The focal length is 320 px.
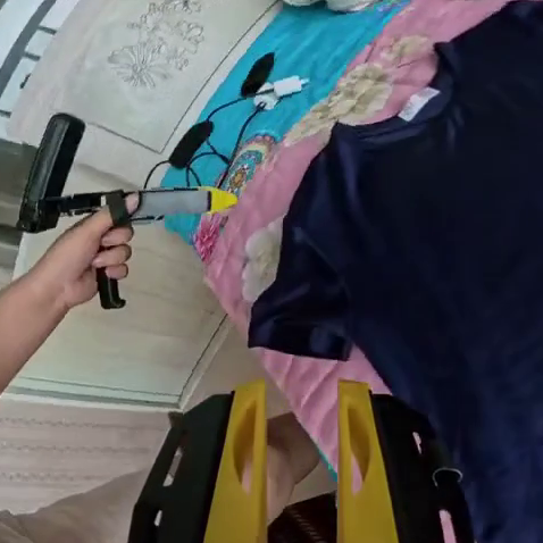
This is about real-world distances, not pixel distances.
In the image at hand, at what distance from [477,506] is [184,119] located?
103.8cm

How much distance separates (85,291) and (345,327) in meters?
0.271

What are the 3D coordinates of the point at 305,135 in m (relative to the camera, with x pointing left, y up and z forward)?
(-0.046, 0.208, 0.479)

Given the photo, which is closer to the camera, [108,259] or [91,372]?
[108,259]

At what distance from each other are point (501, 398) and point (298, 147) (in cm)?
41.9

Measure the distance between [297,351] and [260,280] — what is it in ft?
0.438

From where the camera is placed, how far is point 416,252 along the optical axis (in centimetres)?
27.2

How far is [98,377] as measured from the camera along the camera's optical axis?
53.25 inches

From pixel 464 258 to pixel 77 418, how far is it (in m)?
1.600

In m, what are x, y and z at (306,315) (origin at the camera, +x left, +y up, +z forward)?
(-0.037, -0.046, 0.341)

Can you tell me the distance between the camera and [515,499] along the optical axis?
137 millimetres

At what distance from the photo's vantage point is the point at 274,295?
1.259 ft

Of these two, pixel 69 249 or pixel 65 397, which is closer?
pixel 69 249

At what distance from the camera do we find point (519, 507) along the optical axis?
0.432 feet

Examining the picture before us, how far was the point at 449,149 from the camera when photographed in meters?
0.292

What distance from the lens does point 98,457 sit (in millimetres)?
1110

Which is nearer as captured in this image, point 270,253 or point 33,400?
point 270,253

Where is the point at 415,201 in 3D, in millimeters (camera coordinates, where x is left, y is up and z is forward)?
(-132, 73, 291)

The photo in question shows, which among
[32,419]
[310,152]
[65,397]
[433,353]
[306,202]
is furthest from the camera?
[65,397]

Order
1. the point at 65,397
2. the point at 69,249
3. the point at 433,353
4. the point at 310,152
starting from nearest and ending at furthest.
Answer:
the point at 433,353, the point at 69,249, the point at 310,152, the point at 65,397

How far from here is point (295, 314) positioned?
1.159ft

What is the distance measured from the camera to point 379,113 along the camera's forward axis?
39.7 cm

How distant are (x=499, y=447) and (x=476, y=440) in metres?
0.018
